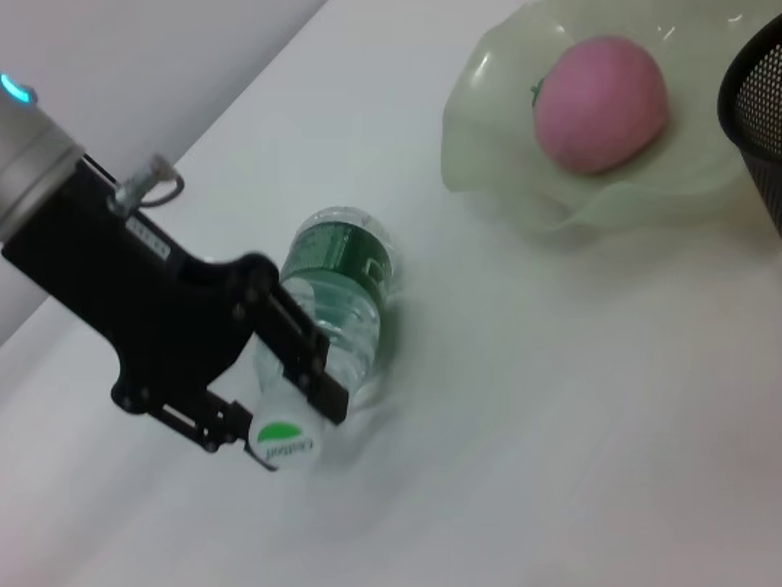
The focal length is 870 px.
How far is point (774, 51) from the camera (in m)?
0.295
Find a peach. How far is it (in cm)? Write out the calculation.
Position in the image: (600, 104)
Edge pixels: (556, 63), (642, 149)
Apparent size = √((642 − 556)² + (149 − 63)²) = 122 px
Actual size ≈ 6.0 cm
Distance from the camera = focal length × actual size ÷ apparent size = 870 × 6.0 ÷ 122 = 42.8 cm
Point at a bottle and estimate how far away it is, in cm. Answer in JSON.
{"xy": [344, 292], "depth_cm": 43.3}
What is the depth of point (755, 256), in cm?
37.0
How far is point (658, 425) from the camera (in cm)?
34.8
